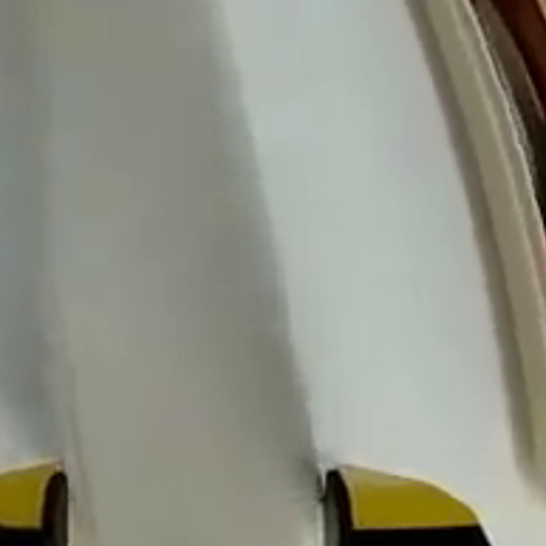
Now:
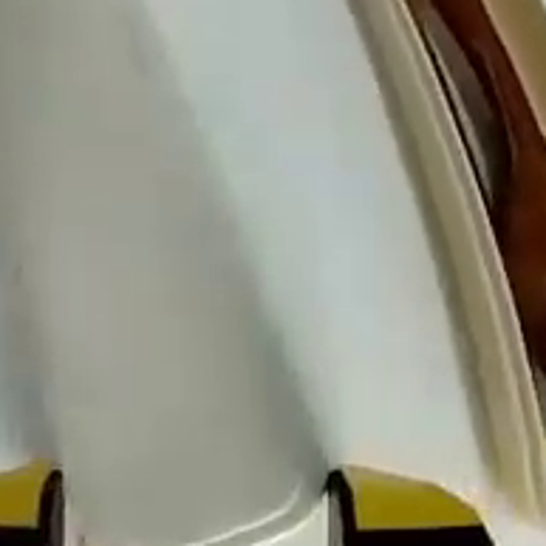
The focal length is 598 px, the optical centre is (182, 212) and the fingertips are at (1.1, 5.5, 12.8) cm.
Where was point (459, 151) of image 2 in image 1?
[513, 141]
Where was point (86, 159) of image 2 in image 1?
[143, 141]
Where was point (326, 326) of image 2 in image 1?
[369, 325]
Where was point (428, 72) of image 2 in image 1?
[486, 61]
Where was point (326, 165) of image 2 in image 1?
[380, 153]
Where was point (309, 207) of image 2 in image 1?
[363, 196]
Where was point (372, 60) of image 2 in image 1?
[425, 48]
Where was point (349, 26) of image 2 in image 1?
[404, 13]
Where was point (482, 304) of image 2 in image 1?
[528, 297]
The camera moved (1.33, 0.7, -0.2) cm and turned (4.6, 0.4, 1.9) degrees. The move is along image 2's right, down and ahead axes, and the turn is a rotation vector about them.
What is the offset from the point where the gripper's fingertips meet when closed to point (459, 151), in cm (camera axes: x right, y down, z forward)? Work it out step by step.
Match in image 1: (513, 141)
Lens distortion: too large to triangulate
Depth ≈ 13.6 cm
Right of the camera ≈ 6.8 cm
Down from the camera ≈ -1.5 cm
Offset = (right, down, depth) - fingertips = (6.8, -1.5, 13.6) - (1.1, 5.5, 12.8) = (5.7, -7.0, 0.8) cm
Would closing now pinch that exact spot? no
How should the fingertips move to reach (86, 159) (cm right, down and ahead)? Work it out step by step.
Match in image 1: (143, 141)
Lens distortion: small
With the camera's turn undone = (143, 141) rotated by (-4.6, -0.4, -1.9) degrees = (138, 191)
Shift in x = 138 - 86 = 52 px
Pixels from centre = 138 - 182 = -44 px
Depth = (focal length × move right - pixels from centre × move ahead) / shift = (598 × 1.33 - (-44) × (-0.2)) / 52 = (795.34 - 8.8) / 52 = 786.54 / 52 = 15.1 cm
Right of the camera = (x - centre x) × depth / focal length = (86 - 182) × 15.1 / 598 = -2.4 cm
Down from the camera = (y - centre y) × depth / focal length = (159 - 212) × 15.1 / 598 = -1.3 cm
Offset = (right, down, depth) - fingertips = (-2.4, -1.3, 15.1) - (1.1, 5.5, 12.8) = (-3.5, -6.8, 2.3) cm
Would closing now pinch that exact spot? no
